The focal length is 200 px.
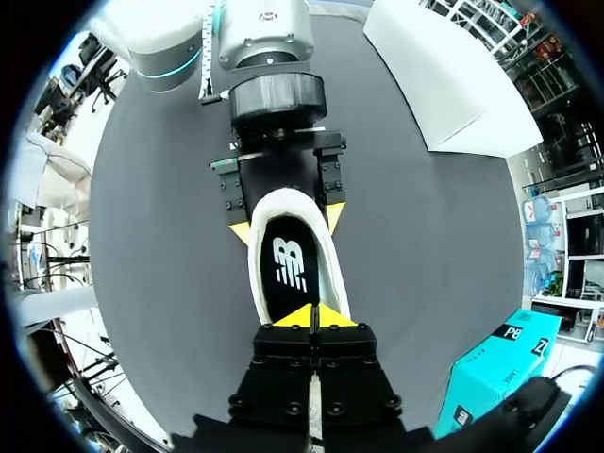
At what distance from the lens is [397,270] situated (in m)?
0.25

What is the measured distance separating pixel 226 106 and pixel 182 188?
0.474 ft

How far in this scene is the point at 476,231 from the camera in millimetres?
270

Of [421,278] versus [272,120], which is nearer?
[272,120]

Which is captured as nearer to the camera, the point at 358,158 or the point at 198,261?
the point at 198,261

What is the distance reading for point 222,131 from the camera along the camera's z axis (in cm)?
23.8

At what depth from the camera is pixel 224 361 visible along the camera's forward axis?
0.21 m

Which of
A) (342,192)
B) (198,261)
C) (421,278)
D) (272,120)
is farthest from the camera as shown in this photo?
(421,278)

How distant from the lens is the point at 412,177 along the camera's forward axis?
261 mm

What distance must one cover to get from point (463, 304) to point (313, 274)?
277mm

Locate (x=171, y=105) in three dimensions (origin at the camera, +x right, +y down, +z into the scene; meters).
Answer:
(-0.265, -0.232, 0.232)

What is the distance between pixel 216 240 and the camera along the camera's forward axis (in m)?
0.23

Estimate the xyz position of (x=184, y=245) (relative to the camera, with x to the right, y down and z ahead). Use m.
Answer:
(-0.175, 0.018, 0.221)

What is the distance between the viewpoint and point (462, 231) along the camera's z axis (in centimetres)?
26.6

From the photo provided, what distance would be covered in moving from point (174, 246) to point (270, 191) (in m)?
0.15

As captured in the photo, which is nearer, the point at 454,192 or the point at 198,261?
the point at 198,261

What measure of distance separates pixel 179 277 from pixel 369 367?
25.7cm

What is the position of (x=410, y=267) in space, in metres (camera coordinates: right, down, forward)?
(0.130, 0.049, 0.251)

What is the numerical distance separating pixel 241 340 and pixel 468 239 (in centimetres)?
38.5

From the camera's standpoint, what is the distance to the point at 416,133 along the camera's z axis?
270 mm

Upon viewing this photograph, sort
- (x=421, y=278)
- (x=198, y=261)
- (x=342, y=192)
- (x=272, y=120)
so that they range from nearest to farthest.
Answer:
(x=272, y=120)
(x=342, y=192)
(x=198, y=261)
(x=421, y=278)

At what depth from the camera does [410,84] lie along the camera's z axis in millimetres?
246

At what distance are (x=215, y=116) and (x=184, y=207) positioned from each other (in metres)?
0.15
